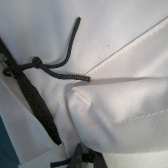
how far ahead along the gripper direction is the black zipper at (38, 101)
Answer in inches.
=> The black zipper at (38, 101) is 0.6 in ahead.
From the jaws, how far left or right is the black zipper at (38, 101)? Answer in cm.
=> It's 4.9 cm left.
